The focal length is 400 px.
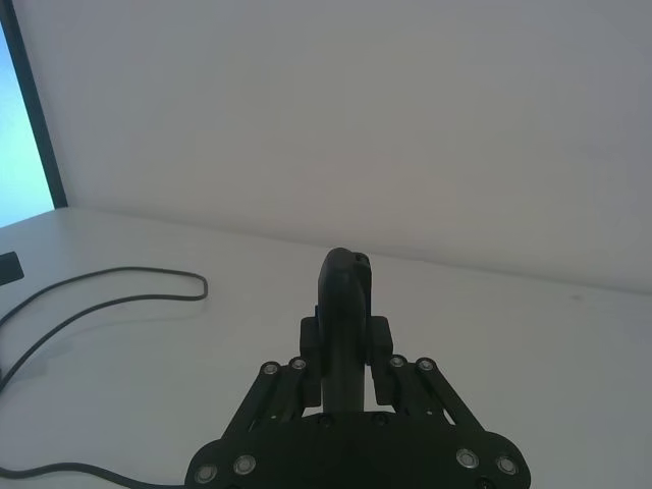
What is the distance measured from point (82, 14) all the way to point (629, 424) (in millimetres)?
909

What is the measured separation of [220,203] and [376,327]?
0.604m

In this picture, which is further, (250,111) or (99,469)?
(250,111)

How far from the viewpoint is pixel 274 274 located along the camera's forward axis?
590 millimetres

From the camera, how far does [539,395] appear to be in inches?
16.21

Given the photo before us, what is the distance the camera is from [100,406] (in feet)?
1.237

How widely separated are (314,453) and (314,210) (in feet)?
1.913

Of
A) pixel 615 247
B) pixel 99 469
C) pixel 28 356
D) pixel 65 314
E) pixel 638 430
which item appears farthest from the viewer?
pixel 615 247

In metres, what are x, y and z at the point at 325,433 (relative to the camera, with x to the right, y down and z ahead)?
(-0.001, 0.053, 0.111)

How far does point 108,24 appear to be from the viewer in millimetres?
629

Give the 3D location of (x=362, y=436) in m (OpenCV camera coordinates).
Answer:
(0.009, 0.053, 0.110)

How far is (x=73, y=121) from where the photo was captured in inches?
28.78

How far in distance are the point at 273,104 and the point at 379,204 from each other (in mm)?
226

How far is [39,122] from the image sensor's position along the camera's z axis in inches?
29.36

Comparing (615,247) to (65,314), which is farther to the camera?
(615,247)

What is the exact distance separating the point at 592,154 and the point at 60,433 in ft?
2.222

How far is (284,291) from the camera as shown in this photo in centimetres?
55.1

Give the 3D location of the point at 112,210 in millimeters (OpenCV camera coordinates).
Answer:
(-429, -68, 793)

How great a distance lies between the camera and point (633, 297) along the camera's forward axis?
57.3 centimetres

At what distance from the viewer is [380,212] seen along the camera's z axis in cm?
64.5

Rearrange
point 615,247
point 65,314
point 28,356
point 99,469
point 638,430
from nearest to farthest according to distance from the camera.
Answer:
point 99,469
point 638,430
point 28,356
point 65,314
point 615,247

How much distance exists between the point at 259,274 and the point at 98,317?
212 mm

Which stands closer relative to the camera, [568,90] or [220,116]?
[568,90]
